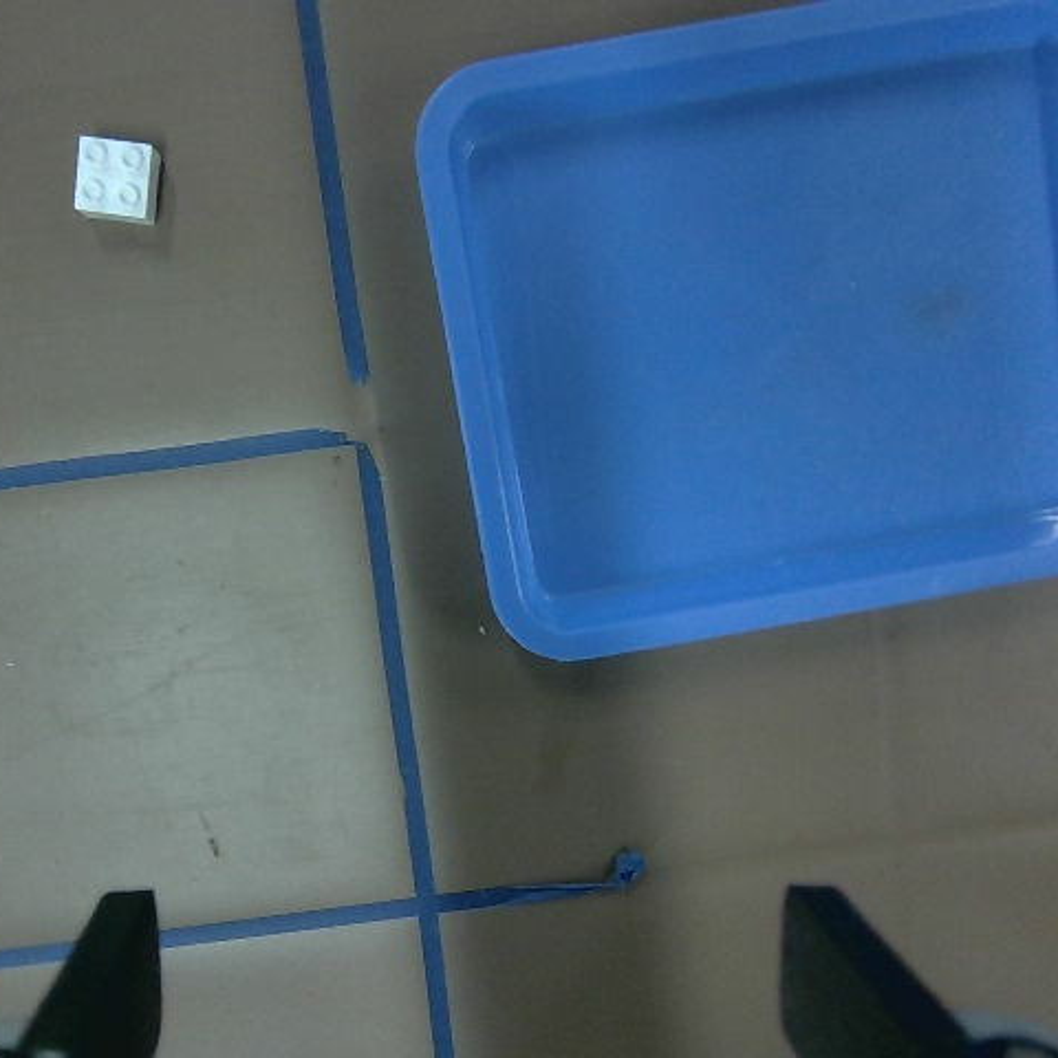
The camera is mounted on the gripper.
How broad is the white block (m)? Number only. 0.036
